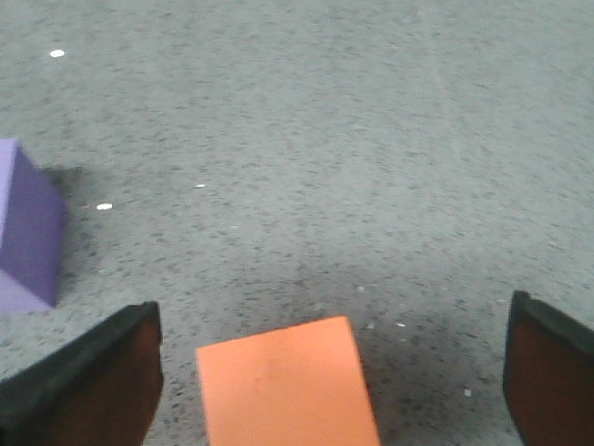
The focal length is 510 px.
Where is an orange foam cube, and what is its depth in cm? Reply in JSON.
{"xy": [288, 403], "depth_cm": 18.5}
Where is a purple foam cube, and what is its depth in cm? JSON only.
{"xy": [27, 241], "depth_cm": 22.4}
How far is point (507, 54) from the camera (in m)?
0.36
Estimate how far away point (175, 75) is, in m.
0.32
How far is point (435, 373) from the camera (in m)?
0.26
